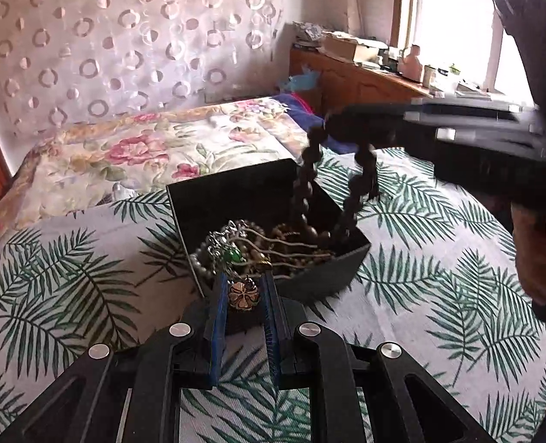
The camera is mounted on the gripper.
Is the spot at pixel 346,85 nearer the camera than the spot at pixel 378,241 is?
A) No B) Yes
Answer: A
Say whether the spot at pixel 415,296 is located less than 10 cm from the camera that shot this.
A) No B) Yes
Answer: A
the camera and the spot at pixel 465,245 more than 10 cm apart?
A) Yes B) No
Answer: A
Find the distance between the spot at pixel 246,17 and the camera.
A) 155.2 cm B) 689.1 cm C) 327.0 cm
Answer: A
